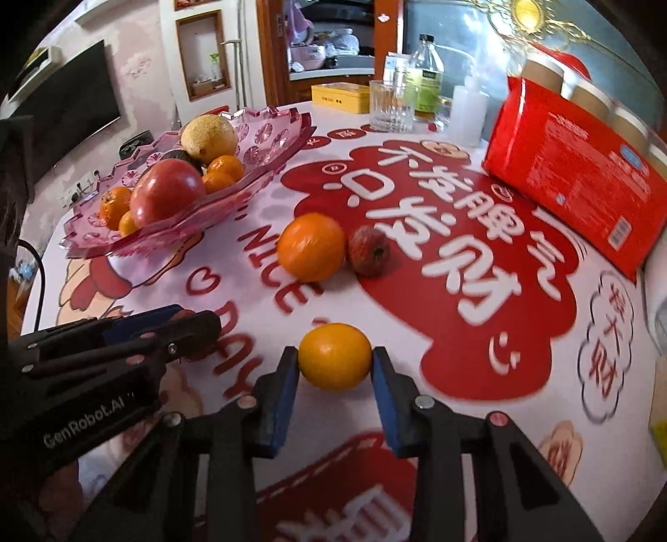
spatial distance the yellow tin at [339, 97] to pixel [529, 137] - 41.0 centimeters
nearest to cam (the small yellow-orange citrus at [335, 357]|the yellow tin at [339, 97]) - the small yellow-orange citrus
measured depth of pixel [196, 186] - 16.1 centimeters
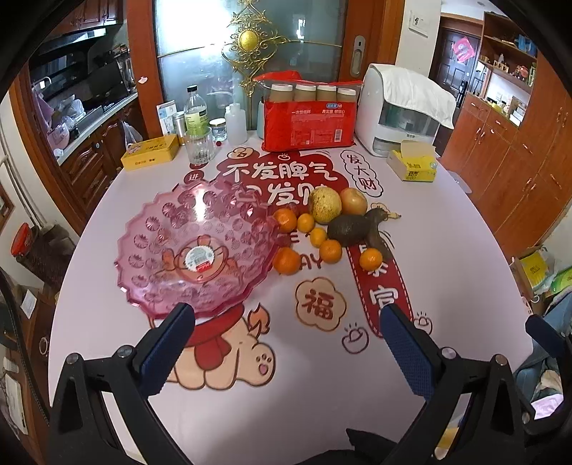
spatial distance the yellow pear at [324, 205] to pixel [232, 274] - 20.1 centimeters
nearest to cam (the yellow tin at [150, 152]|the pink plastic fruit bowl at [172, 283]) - the pink plastic fruit bowl
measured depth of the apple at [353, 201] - 40.9 centimeters
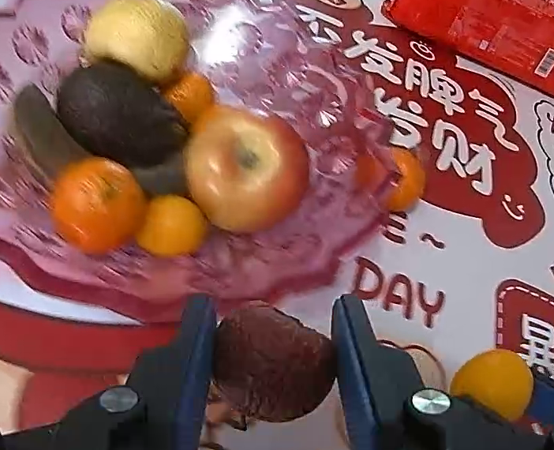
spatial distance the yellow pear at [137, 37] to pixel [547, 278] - 37.1 centimeters
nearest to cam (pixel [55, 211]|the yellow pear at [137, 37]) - pixel [55, 211]
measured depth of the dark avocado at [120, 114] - 26.4 centimeters
